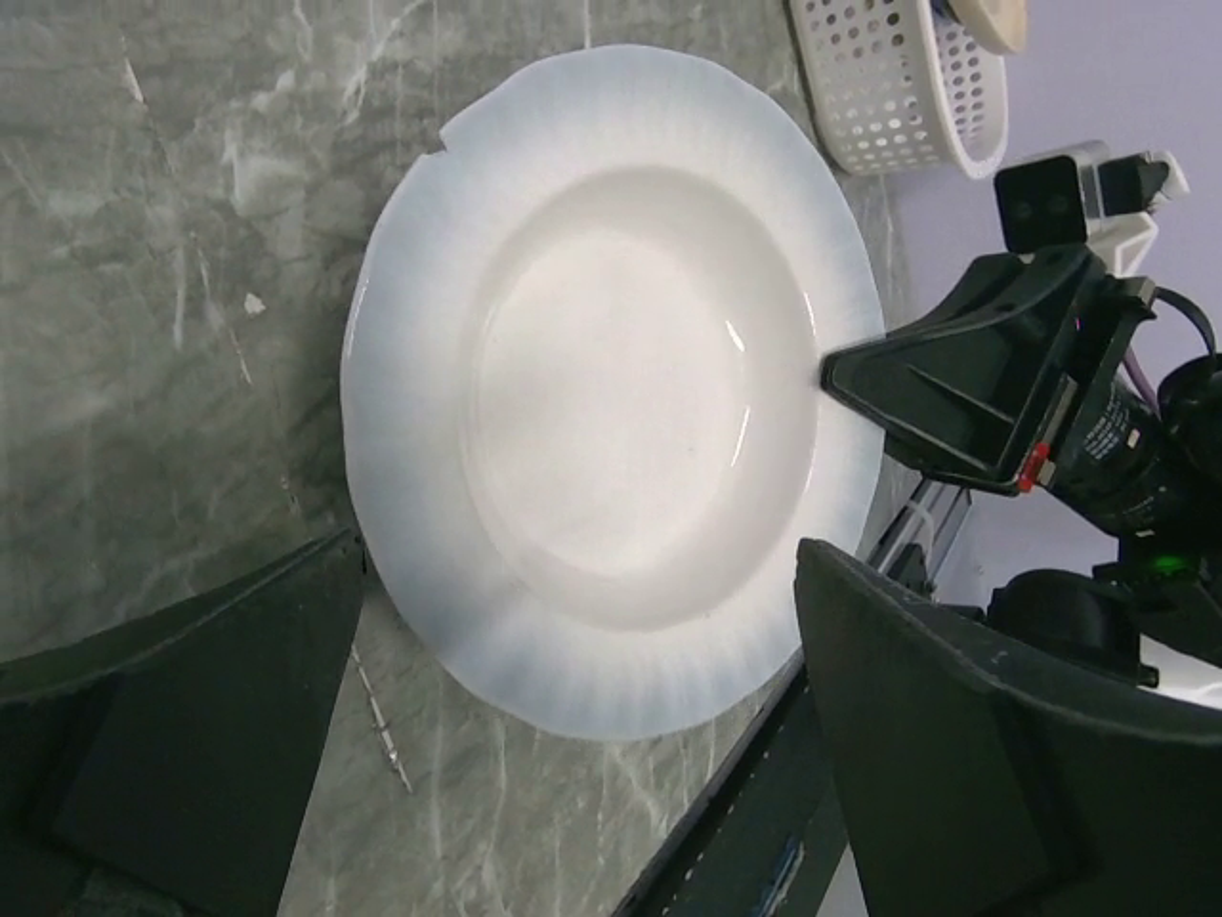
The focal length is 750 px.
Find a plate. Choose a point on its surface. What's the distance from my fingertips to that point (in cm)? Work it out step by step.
Where the fingertips would meet: pixel (578, 552), depth ≈ 14.9 cm
Plate: pixel (596, 440), depth ≈ 25.0 cm
Ahead = object depth - fingertip depth = 25.0 - 14.9 = 10.1 cm
Right of the fingertips ≈ 0.2 cm
Down from the fingertips ≈ -2.5 cm
Total distance = sqrt(ahead^2 + right^2 + down^2) = sqrt(10.1^2 + 0.2^2 + (-2.5)^2) = 10.4 cm
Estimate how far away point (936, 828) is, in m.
0.084
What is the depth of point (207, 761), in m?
0.092
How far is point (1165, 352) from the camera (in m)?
0.613
